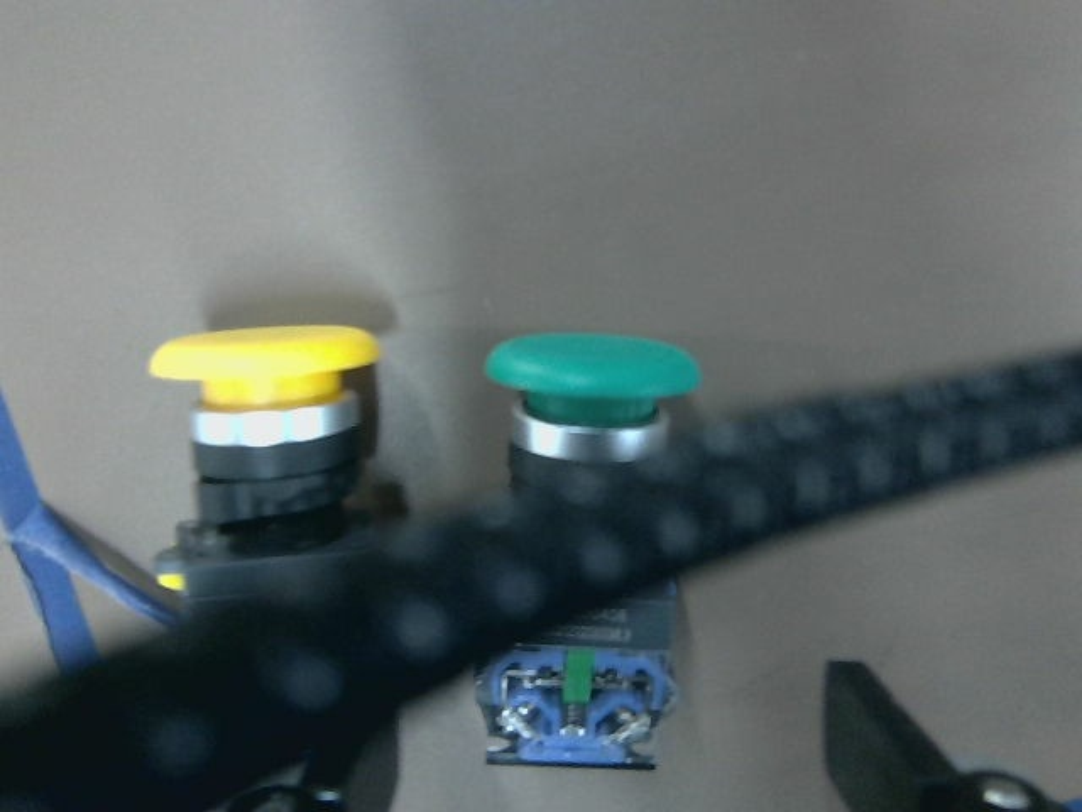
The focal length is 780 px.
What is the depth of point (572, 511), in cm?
14.6
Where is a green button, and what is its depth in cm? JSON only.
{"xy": [580, 379], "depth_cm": 13.8}
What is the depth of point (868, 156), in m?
0.156
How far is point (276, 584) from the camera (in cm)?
13.6
